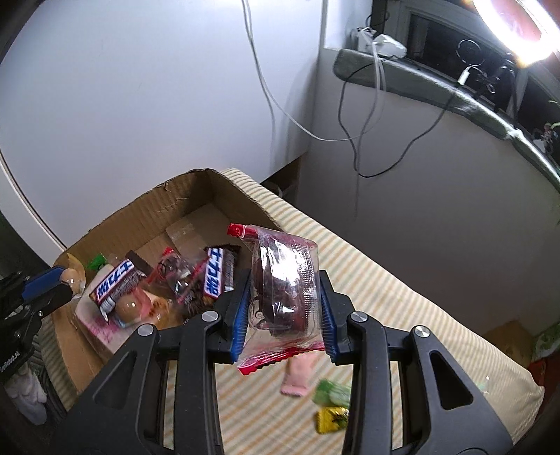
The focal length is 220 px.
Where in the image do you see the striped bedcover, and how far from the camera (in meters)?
[402,297], 0.212 meters

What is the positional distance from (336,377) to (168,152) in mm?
365

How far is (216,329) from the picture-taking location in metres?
0.073

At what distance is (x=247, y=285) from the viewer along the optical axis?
0.099 m

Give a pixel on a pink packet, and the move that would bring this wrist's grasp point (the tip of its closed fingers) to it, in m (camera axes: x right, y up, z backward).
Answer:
[298,376], offset (0.015, -0.105, -0.031)

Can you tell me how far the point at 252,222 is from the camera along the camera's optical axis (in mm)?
237

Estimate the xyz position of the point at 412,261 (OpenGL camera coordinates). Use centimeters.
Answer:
(40.5, -12.3, -57.0)

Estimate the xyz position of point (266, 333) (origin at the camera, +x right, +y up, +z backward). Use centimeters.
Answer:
(-0.6, -5.0, -8.7)

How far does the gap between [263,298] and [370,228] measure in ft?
1.987

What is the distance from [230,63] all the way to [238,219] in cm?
25.5

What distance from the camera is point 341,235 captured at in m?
0.732

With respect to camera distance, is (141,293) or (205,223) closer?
(141,293)

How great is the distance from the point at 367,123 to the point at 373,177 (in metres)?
0.147

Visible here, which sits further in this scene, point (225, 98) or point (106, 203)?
point (225, 98)

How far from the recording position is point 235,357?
63 mm

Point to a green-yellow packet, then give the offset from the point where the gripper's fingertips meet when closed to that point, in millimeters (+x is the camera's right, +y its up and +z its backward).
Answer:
[330,401], offset (44, -128, -12)

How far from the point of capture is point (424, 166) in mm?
408

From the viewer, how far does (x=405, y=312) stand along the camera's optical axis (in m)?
0.200

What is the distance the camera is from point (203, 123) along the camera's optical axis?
0.312 meters

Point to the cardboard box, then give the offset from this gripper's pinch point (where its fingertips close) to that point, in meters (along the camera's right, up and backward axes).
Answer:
[196,196], offset (-0.115, 0.070, -0.145)

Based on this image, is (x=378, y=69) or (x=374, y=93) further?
(x=374, y=93)
